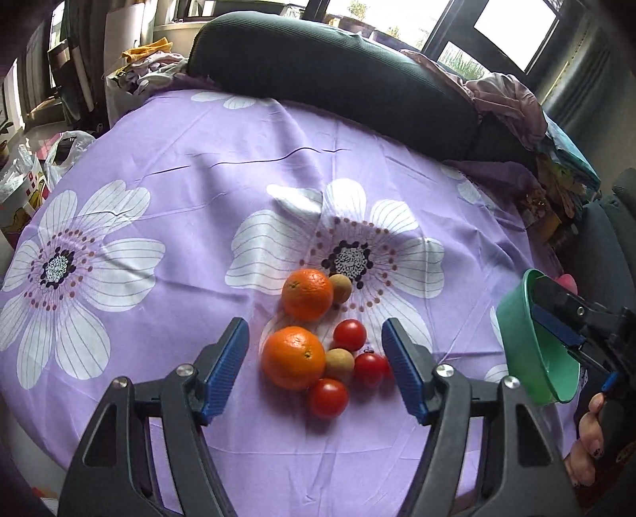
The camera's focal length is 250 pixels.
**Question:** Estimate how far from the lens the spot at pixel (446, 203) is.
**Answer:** Somewhere near 395 mm.

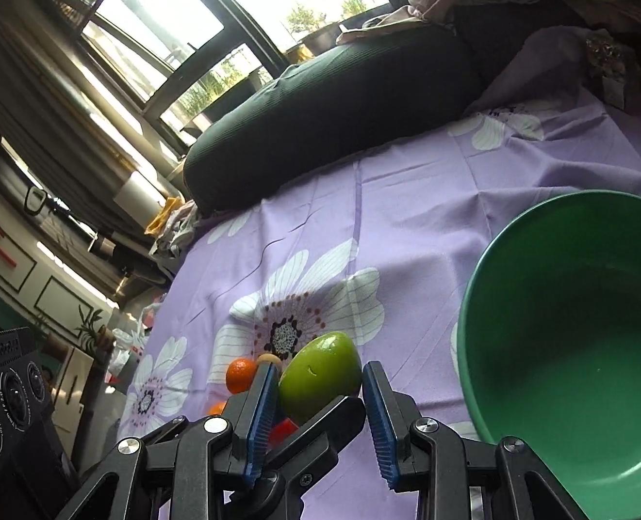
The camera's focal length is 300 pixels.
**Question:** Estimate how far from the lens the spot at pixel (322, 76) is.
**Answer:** Somewhere near 524 mm.

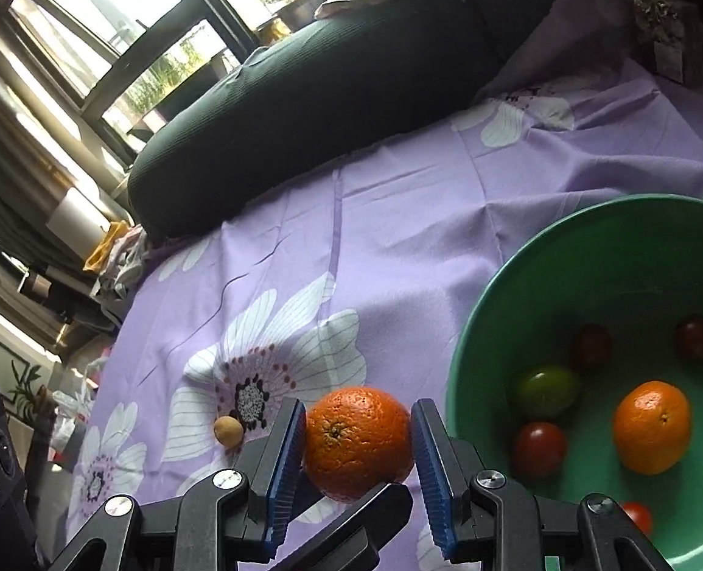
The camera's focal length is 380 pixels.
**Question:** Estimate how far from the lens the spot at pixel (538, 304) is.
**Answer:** Somewhere near 192 mm.

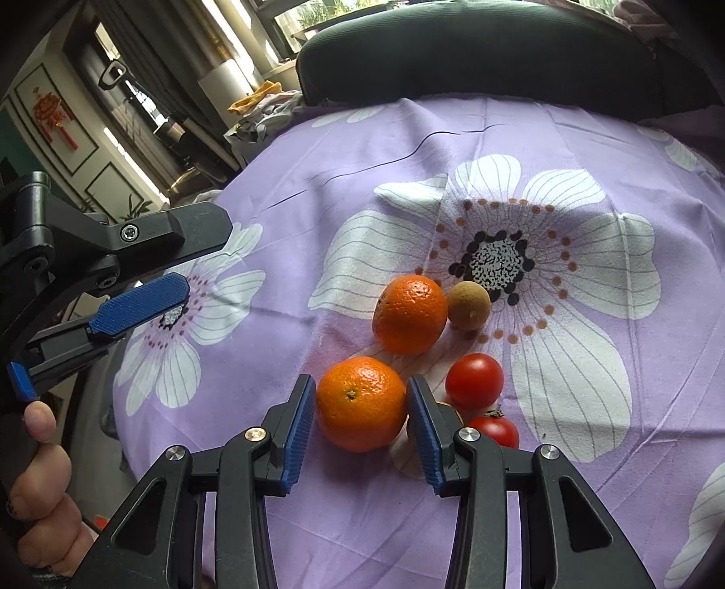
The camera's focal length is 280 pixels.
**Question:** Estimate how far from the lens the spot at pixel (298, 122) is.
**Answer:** Somewhere near 488 mm.

